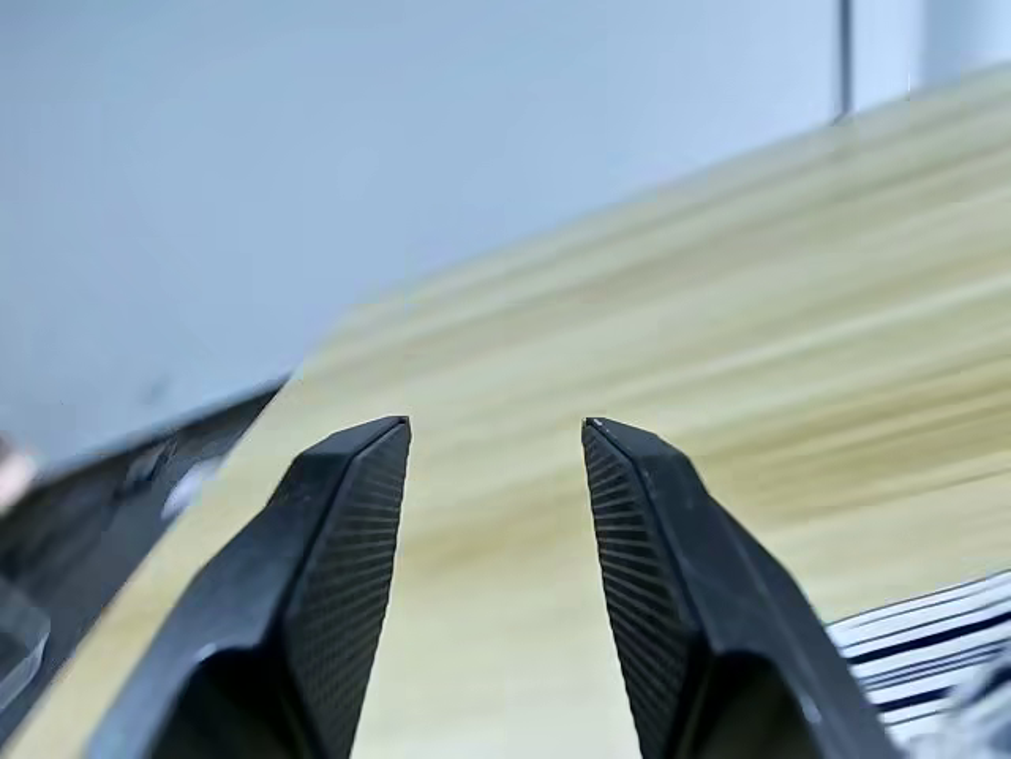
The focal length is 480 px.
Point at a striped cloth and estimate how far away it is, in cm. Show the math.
Pixel: (913, 649)
Edge pixels: (918, 598), (950, 707)
Size in the image = sqrt((950 - 918)^2 + (707 - 598)^2) = 114 px
True size ≈ 3.7 cm
Distance from the camera = focal length * true size / size in the image = 480 * 3.7 / 114 = 15.6 cm
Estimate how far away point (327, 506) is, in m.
0.064
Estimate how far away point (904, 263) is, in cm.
35.7
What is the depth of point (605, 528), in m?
0.087
